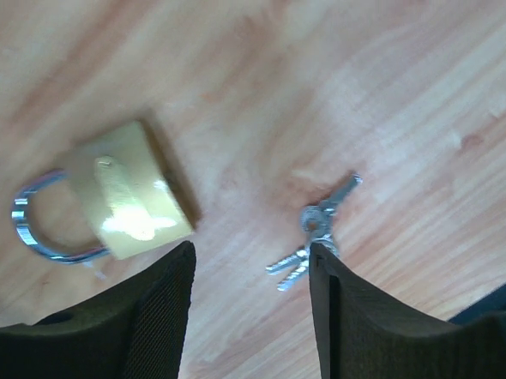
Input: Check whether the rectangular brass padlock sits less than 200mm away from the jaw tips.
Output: yes
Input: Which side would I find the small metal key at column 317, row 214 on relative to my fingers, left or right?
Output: right
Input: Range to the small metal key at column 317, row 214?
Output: approx. 209mm
